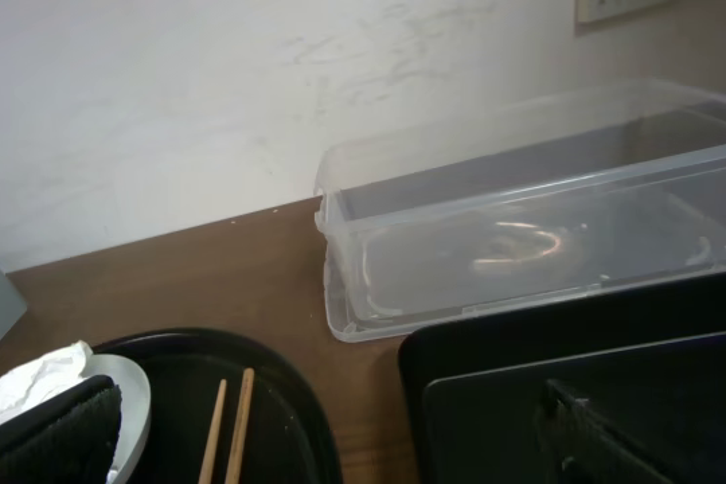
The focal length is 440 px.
Is the round black tray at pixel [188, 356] left or right of the robot hand?
left
Determine the axial distance between the fingertips and the round black tray. Answer in mm.
231
